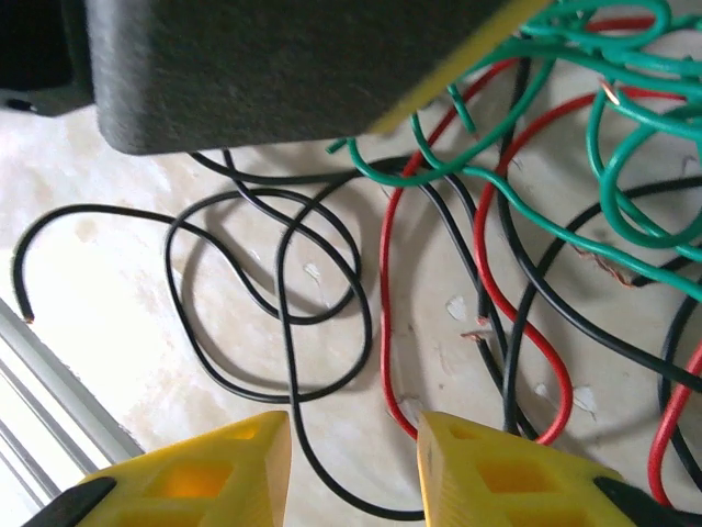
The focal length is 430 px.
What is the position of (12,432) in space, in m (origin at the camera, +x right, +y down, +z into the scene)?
(-0.182, 0.088, 0.229)

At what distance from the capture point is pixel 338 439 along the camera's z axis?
0.537 ft

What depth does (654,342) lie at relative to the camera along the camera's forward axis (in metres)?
0.126

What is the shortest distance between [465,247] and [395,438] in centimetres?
7.3

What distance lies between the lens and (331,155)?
0.517 ft

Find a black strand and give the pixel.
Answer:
(283,339)

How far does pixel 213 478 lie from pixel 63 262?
18.7 centimetres

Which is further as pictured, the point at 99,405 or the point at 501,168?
the point at 99,405

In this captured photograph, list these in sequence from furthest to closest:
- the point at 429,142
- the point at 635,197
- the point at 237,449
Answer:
the point at 429,142 > the point at 635,197 > the point at 237,449

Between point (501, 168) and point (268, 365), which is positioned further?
point (268, 365)

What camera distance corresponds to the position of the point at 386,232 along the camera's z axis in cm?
14.8

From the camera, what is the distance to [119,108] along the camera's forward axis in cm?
4.9

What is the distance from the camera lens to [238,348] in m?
0.177

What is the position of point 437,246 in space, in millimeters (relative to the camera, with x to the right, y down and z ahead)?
(29, -7, 147)

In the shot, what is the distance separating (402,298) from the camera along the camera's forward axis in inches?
5.98

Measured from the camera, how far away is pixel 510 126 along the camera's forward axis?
0.420 feet

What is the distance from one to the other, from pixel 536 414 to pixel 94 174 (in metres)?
0.210
